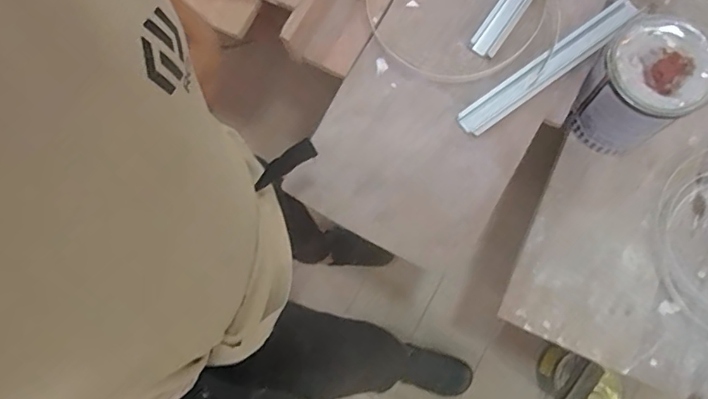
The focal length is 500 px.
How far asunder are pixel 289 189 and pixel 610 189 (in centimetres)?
58.5

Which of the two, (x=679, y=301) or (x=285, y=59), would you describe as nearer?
(x=679, y=301)

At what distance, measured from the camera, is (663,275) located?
33.91 inches

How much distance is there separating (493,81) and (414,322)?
0.860 meters

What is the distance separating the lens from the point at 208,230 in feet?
1.362

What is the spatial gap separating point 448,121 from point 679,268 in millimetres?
479

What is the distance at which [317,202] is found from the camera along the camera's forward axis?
80.9 cm

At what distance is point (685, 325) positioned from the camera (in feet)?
2.766

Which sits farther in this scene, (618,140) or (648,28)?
(618,140)

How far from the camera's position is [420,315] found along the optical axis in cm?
147.9

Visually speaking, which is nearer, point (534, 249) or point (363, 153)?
point (363, 153)

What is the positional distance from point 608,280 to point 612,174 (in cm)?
19.5

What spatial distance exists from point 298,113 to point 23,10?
151.1cm

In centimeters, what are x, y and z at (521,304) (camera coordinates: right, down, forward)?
(29.0, 18.2, 87.0)

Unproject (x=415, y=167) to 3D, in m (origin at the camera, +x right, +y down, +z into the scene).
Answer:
(0.100, -0.052, 0.809)

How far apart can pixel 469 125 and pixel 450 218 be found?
0.153 metres

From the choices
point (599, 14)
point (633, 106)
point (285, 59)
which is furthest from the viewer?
point (285, 59)

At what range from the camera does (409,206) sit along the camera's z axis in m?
0.791

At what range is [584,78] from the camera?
2.649ft

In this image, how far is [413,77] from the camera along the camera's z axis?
0.824 m

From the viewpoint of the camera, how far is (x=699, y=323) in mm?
839

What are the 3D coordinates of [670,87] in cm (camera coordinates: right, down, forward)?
(47.0, -16.7, 72.5)

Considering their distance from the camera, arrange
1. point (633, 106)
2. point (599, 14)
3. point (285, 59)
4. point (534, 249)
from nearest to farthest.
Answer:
point (633, 106), point (599, 14), point (534, 249), point (285, 59)
